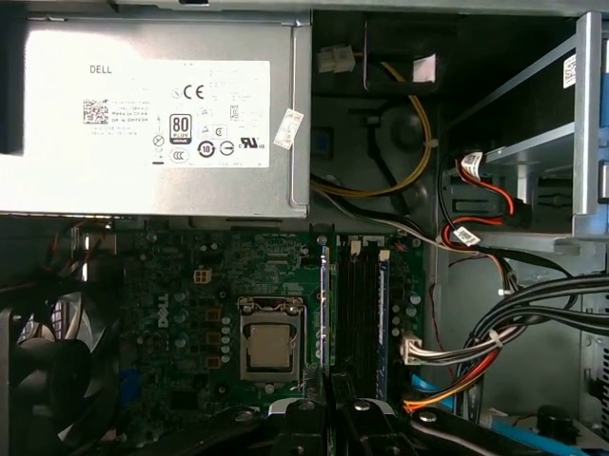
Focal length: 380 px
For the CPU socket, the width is 1.9 inches.
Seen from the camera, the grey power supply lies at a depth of 5.8 inches.
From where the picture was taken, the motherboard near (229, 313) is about 11.4 inches away.
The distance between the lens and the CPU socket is 11.3 inches.
